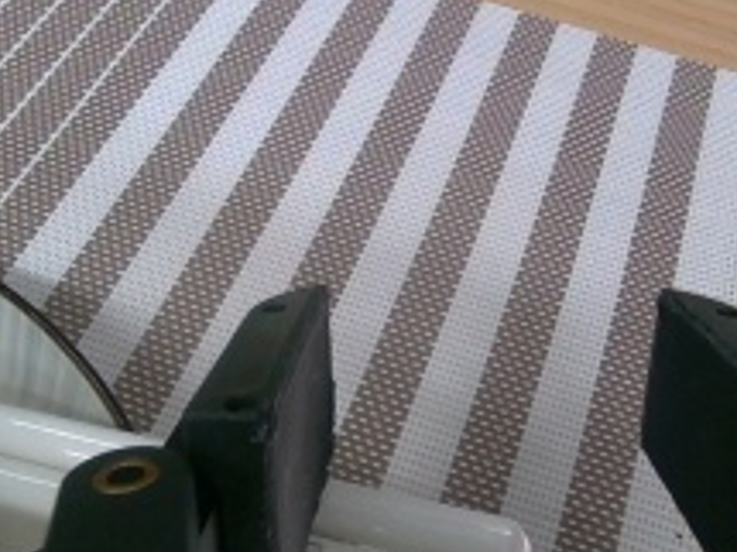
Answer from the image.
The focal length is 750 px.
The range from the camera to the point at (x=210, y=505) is 7.0 cm.
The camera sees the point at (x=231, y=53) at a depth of 19.9 cm.
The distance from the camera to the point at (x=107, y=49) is 19.8 cm.
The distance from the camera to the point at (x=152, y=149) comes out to 18.1 cm.
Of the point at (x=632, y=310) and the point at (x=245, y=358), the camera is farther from the point at (x=632, y=310).
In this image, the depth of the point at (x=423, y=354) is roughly 15.3 cm.
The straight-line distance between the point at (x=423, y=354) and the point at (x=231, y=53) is 9.9 cm.
